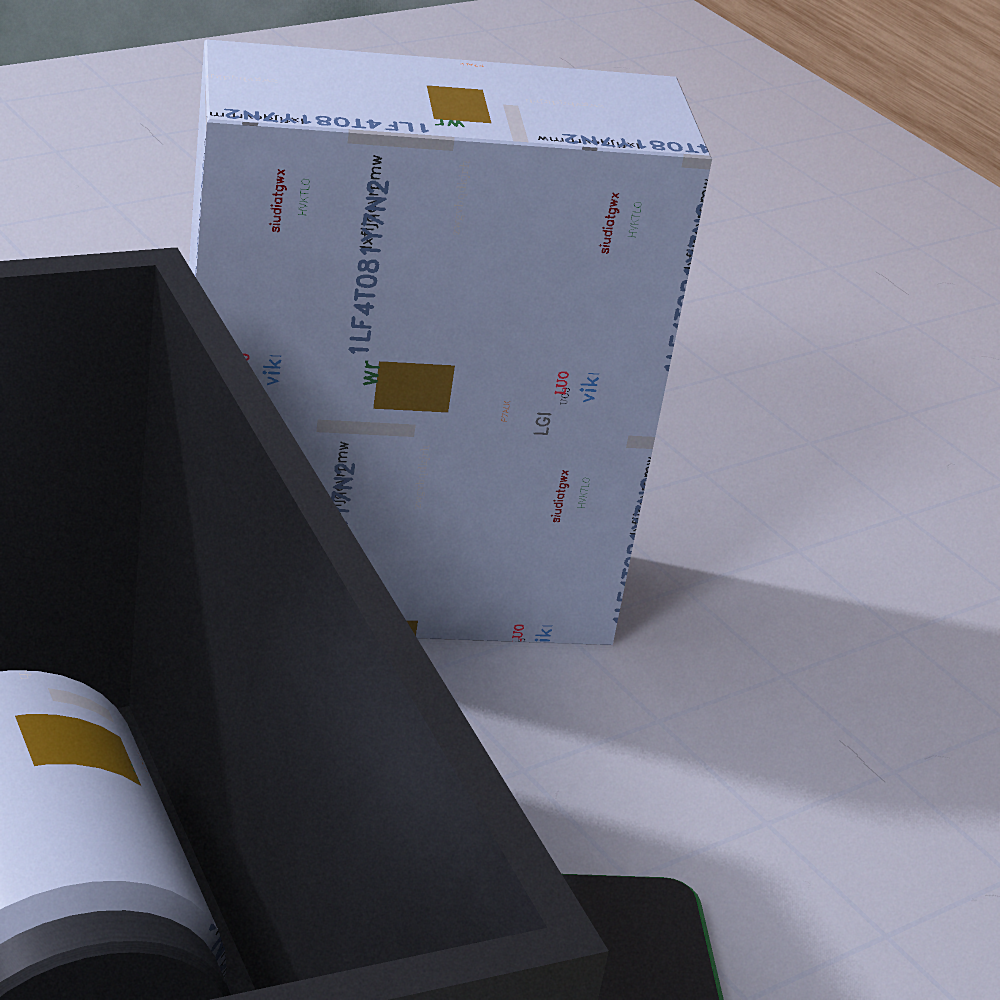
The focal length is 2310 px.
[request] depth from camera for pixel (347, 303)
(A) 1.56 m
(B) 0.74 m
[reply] (B)
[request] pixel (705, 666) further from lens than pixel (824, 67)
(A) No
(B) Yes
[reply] (A)
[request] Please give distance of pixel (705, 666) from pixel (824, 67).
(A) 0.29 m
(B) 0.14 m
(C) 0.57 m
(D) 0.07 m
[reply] (C)
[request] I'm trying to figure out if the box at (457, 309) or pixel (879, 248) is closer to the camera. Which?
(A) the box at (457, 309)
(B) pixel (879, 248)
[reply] (A)
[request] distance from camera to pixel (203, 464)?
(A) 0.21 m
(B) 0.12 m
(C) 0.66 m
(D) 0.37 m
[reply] (C)
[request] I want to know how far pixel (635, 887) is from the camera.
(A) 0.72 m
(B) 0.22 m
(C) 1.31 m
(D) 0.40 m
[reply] (A)
